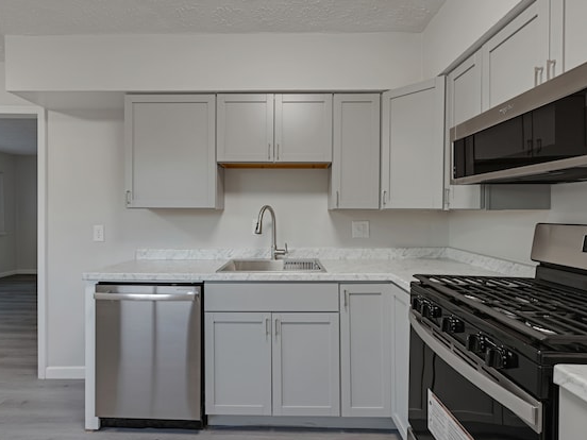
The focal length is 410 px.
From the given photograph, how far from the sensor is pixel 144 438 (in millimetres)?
2175

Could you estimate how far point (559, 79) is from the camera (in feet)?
3.86

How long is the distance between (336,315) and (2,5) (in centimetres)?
250

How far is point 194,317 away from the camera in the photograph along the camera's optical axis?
2165 millimetres

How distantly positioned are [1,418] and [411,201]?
8.97 ft

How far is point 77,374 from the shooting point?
2.90m

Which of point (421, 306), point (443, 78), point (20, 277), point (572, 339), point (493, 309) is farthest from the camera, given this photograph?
point (20, 277)

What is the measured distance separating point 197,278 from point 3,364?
7.12 ft

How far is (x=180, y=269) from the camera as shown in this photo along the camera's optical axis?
2366mm

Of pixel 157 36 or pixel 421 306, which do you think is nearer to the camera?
pixel 421 306

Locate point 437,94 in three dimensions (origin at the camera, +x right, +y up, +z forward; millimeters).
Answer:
(804, 706, 2303)

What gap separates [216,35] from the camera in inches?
98.4

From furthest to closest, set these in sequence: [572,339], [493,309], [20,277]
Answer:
[20,277] → [493,309] → [572,339]

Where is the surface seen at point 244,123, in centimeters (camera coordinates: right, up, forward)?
(-31, 60, 253)

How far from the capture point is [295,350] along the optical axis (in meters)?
2.23

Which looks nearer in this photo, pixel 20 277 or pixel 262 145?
pixel 262 145

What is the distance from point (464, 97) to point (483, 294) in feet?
3.63

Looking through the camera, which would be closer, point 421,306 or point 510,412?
point 510,412

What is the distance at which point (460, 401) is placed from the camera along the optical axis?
4.28ft

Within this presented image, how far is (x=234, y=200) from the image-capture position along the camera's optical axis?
9.50ft

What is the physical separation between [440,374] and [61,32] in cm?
277

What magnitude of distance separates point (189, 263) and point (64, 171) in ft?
3.89

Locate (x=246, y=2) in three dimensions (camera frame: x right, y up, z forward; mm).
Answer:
(-256, 1170, 2168)
